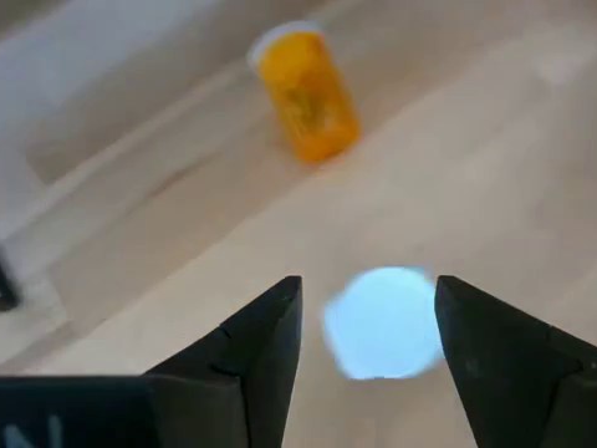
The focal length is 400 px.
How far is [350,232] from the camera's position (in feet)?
0.777

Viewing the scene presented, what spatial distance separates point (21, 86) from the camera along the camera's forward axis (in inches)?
11.12

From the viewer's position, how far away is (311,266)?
234mm

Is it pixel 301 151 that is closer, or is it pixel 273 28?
pixel 301 151

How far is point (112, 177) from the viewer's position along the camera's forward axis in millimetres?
260

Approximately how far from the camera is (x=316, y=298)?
22.9 centimetres

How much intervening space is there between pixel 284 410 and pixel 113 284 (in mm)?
190

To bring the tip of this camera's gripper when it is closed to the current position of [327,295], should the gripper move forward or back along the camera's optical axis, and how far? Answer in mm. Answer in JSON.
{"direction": "forward", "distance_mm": 121}

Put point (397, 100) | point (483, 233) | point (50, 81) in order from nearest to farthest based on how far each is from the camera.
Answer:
point (483, 233), point (397, 100), point (50, 81)

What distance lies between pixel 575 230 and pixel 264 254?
0.607 feet

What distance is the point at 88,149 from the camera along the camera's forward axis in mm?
266

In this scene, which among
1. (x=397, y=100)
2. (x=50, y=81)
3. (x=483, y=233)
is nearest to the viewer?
(x=483, y=233)

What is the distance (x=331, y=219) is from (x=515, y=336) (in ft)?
0.573

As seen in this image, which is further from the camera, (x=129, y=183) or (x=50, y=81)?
(x=50, y=81)

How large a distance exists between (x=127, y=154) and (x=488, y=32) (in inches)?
9.87

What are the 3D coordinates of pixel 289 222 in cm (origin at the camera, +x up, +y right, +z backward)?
(0.1, -0.5, -24.2)

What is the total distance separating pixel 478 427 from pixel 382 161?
18.9 cm

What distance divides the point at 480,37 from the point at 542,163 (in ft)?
0.312

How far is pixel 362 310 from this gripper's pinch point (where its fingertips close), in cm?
3.9

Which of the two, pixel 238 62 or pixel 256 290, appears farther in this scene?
pixel 238 62

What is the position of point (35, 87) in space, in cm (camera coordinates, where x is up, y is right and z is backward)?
(9.1, -17.5, -28.1)

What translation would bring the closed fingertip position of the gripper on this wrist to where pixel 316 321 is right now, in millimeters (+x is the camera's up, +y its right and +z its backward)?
(-34, -8, -118)

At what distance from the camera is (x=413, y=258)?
0.754 feet

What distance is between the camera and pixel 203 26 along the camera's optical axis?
279 millimetres

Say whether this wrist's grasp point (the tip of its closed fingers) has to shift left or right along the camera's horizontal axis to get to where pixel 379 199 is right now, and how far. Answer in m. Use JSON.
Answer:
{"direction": "right", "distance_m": 0.031}

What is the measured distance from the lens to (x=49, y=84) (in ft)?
0.921

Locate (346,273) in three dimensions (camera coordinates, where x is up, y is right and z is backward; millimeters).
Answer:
(-28, 28, -231)
